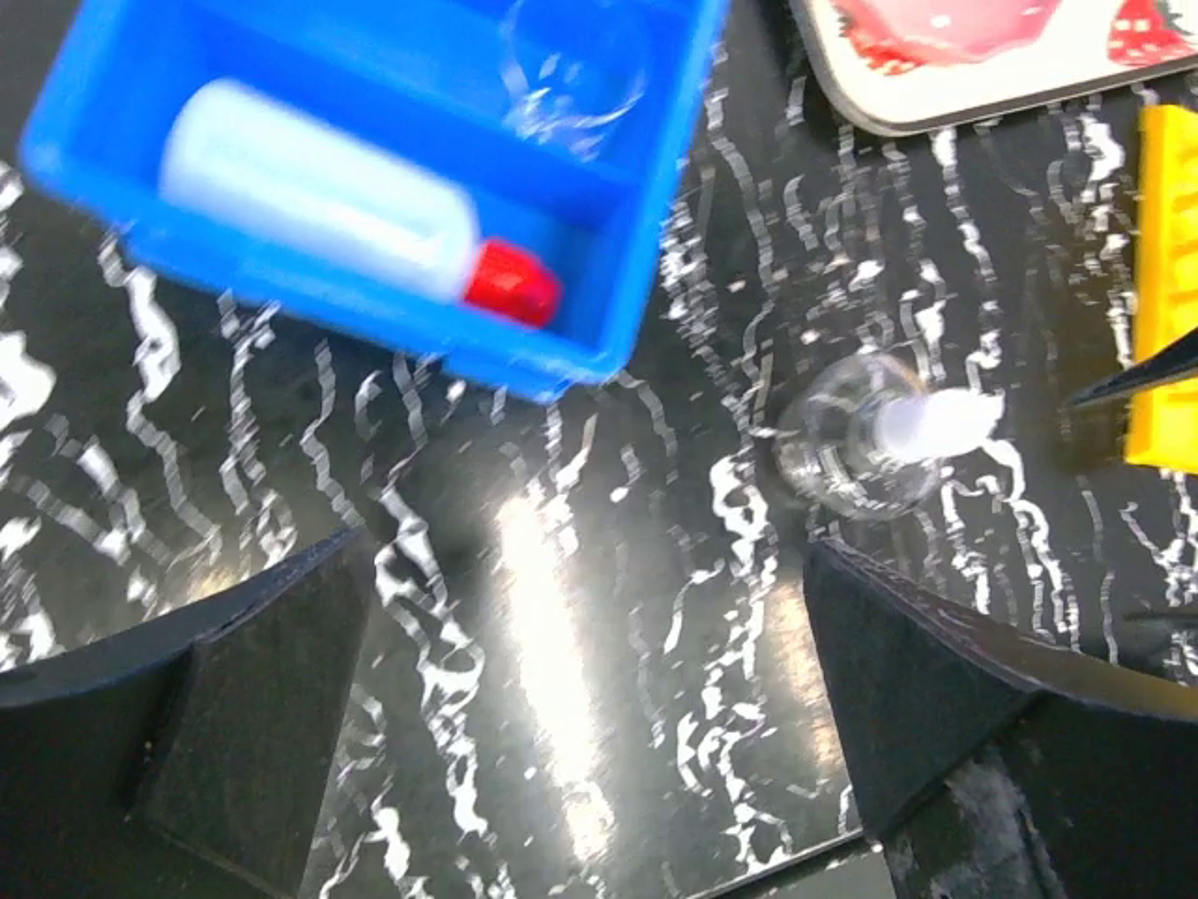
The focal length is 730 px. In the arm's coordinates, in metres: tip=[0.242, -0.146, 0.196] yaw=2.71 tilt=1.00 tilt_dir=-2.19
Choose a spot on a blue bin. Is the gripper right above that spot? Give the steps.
Blue bin: pixel (343, 73)
Where the gripper would land: (472, 541)
Error right in the picture ≈ -0.063 m
Error up in the picture ≈ 0.177 m
Picture right, in the arm's axes = (cos(yaw), sin(yaw)) = (cos(2.71), sin(2.71)) = (-0.908, 0.418)
Picture up, in the arm's axes = (-sin(yaw), cos(yaw)) = (-0.418, -0.908)
Move = error right · picture right + error up · picture up = -0.063 · (-0.908, 0.418) + 0.177 · (-0.418, -0.908) = (-0.017, -0.187) m
Goal = tip + move = (0.242, -0.146) + (-0.017, -0.187) = (0.225, -0.333) m
Length of the move = √((-0.017)² + (-0.187)²) = 0.188 m
Lined up (within 0.02 m)? 0.188 ≥ 0.02, so no
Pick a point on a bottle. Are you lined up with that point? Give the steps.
Bottle: pixel (251, 163)
Where the gripper would land: (472, 541)
Error right in the picture ≈ -0.092 m
Error up in the picture ≈ 0.135 m
Picture right, in the arm's axes = (cos(yaw), sin(yaw)) = (cos(2.71), sin(2.71)) = (-0.908, 0.418)
Picture up, in the arm's axes = (-sin(yaw), cos(yaw)) = (-0.418, -0.908)
Move = error right · picture right + error up · picture up = -0.092 · (-0.908, 0.418) + 0.135 · (-0.418, -0.908) = (0.027, -0.161) m
Goal = tip + move = (0.242, -0.146) + (0.027, -0.161) = (0.269, -0.307) m
Length of the move = √(0.027² + (-0.161)²) = 0.163 m
Lined up (within 0.02 m)? 0.163 ≥ 0.02, so no
